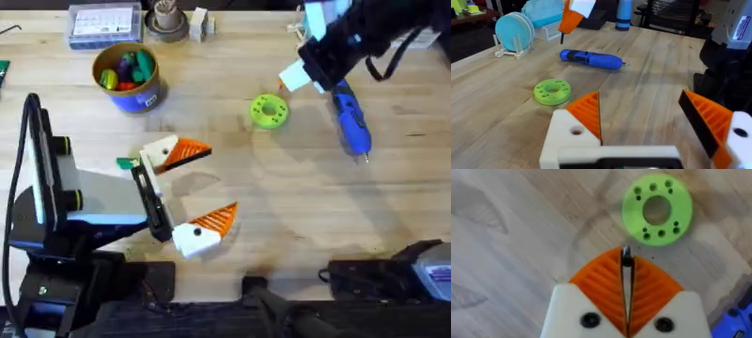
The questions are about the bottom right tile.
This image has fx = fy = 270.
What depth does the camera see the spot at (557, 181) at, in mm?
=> About 360 millimeters
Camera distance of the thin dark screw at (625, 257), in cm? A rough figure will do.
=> About 19 centimeters
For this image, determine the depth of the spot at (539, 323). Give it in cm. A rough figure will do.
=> About 40 centimeters
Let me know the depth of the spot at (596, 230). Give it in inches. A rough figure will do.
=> About 14 inches
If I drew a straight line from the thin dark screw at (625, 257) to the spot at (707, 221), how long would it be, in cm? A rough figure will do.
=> About 21 centimeters
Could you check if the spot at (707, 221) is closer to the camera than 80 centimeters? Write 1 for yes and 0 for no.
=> 1
